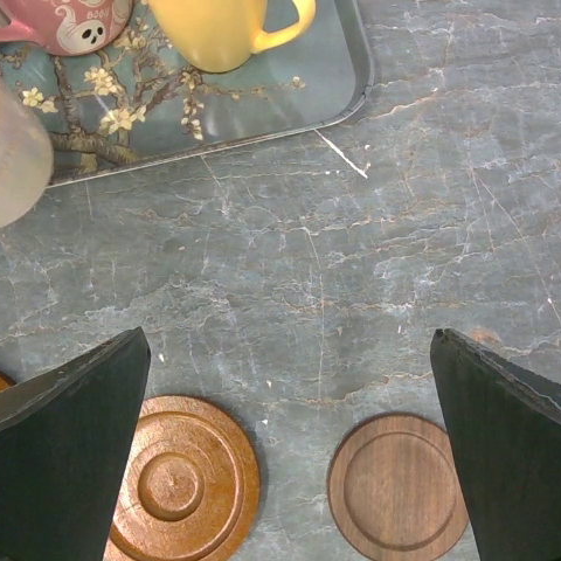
Prompt: If I nudge the yellow cup at [214, 28] closer to the pink mug at [74, 26], which way does it travel in the photo, left or right?
Response: left

Prompt: Poking the yellow cup at [214, 28] so it drifts toward the pink mug at [74, 26]: left or right side, as the camera sees it?
Response: right

